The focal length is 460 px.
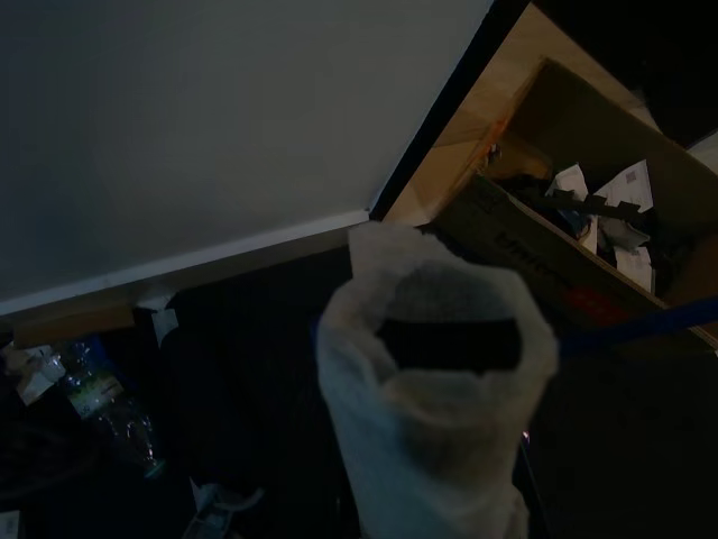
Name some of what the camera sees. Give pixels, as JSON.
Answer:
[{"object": "nearby paper cup", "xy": [438, 372]}]

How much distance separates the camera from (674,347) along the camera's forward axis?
654 millimetres

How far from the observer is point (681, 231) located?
0.794 metres

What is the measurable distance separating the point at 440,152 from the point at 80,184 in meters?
0.589

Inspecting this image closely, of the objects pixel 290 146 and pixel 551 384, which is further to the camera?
pixel 551 384

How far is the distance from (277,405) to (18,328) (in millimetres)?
311

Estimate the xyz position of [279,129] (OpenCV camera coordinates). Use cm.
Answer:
(-7.0, -11.6, 38.3)

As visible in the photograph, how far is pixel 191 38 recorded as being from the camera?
0.265 m

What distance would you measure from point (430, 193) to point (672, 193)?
40.1cm

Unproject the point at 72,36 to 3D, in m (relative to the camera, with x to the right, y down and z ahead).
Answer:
(-0.152, -0.121, 0.238)

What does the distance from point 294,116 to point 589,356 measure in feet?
2.018

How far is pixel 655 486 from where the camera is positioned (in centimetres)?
68.1

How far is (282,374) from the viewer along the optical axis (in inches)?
23.74

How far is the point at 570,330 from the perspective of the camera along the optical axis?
74.5cm

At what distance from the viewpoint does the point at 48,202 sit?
357 mm

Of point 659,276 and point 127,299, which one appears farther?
point 659,276

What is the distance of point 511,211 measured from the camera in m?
0.627

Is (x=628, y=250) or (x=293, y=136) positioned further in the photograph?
(x=628, y=250)
